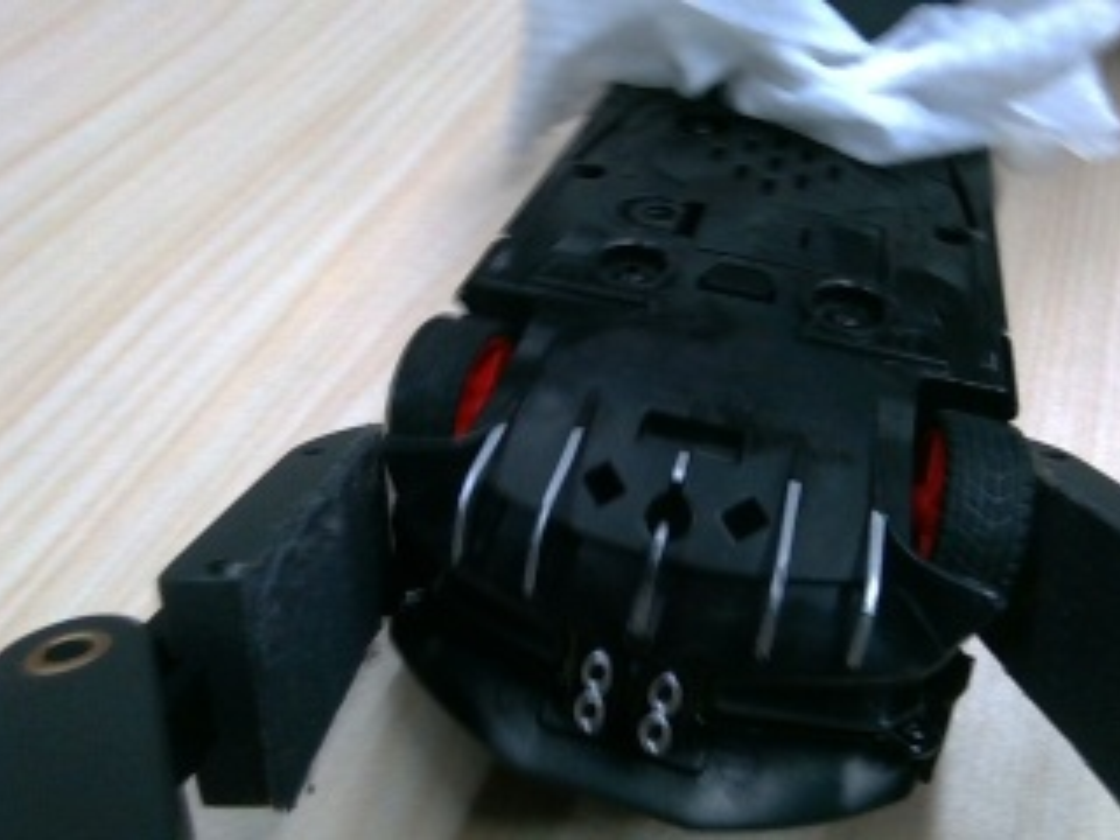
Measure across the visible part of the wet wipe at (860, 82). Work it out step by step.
Real size ≈ 9.2 cm
Opposite edges: (519, 82), (1104, 82)
Size in the image = 1104 - 519 = 585 px
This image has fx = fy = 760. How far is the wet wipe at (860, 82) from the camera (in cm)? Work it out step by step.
Distance from the camera = focal length × real size / size in the image = 760 × 9.2 / 585 = 12.0 cm
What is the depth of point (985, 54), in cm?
11.2
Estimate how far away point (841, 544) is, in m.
0.066
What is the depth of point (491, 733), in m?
0.077
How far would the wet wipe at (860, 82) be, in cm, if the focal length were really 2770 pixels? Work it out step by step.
Distance from the camera = focal length × real size / size in the image = 2770 × 9.2 / 585 = 43.6 cm
